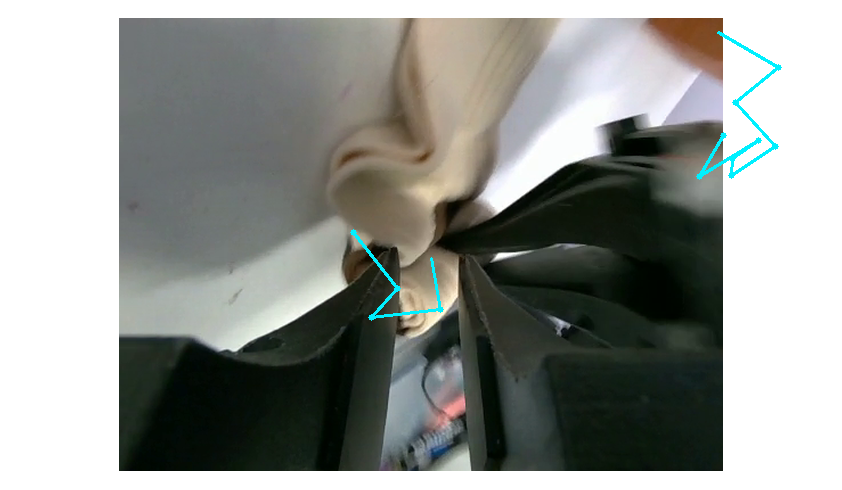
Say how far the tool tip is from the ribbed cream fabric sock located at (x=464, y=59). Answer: 2.9 inches
